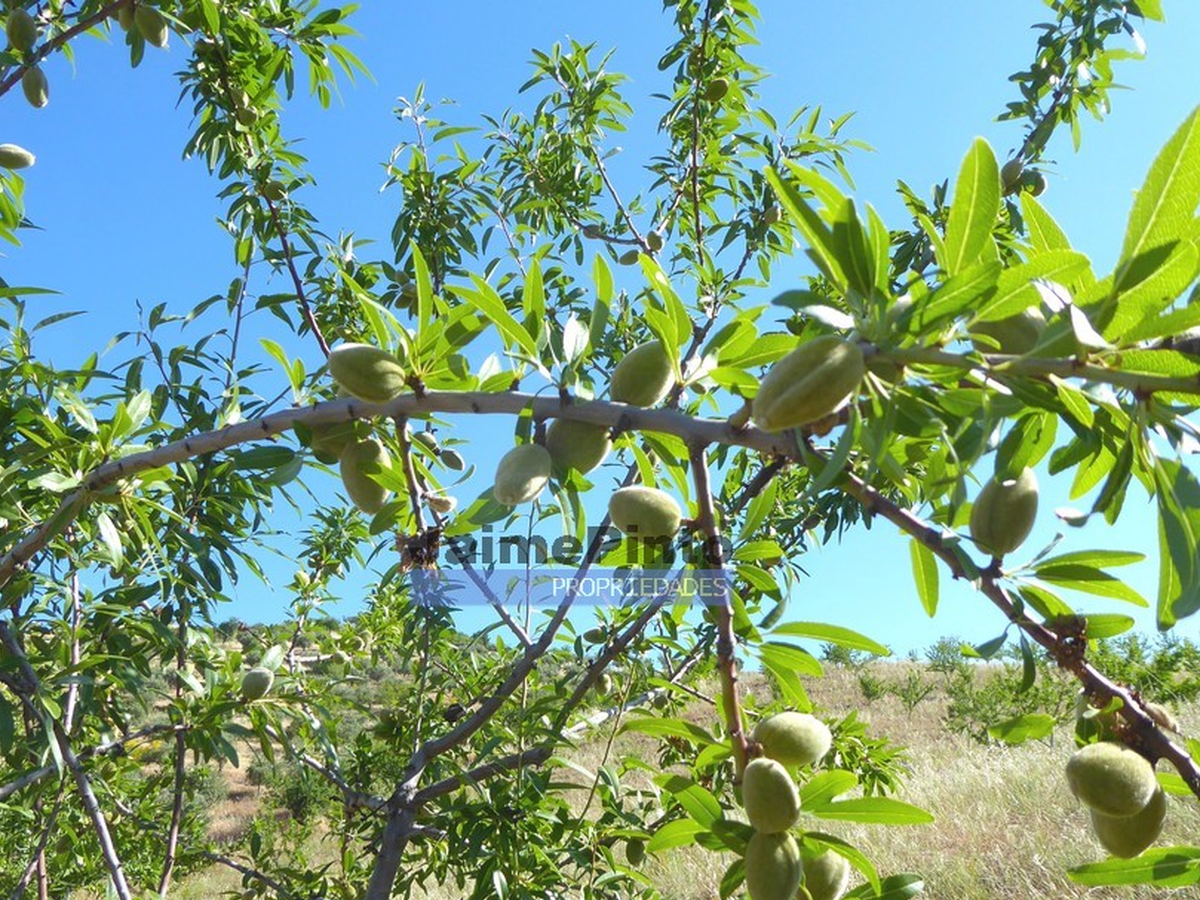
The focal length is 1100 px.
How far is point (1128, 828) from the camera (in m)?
0.466
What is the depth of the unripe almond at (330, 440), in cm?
57.0
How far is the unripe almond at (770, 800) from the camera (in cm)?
55.5
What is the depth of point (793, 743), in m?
0.519
